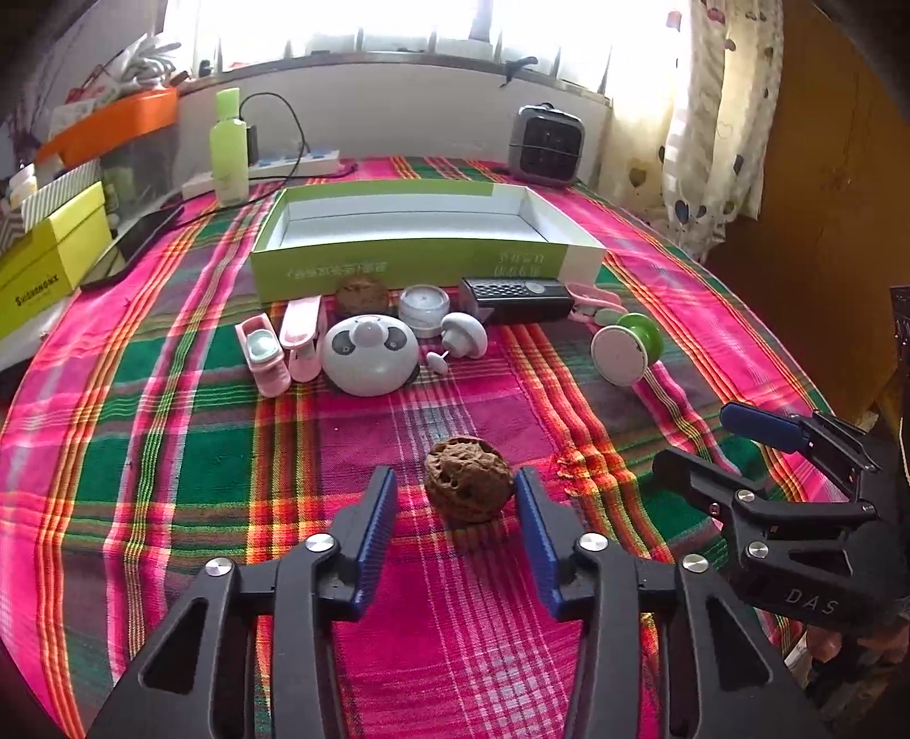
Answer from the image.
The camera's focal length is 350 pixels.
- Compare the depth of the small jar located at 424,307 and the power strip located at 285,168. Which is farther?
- The power strip
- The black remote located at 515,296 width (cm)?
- 2.7 centimeters
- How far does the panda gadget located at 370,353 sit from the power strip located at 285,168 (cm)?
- 43.4 centimeters
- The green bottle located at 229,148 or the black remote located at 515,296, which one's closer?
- The black remote
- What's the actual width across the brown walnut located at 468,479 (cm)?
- 3.0 centimeters
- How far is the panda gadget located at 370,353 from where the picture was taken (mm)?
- 151 millimeters
